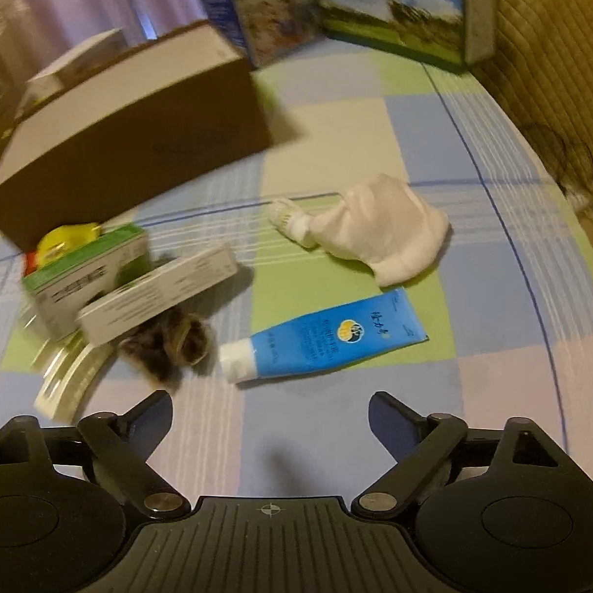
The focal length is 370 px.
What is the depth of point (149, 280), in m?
0.257
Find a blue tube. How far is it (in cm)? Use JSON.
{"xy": [324, 341], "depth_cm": 24.6}
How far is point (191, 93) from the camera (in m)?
0.303
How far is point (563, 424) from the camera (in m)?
0.180
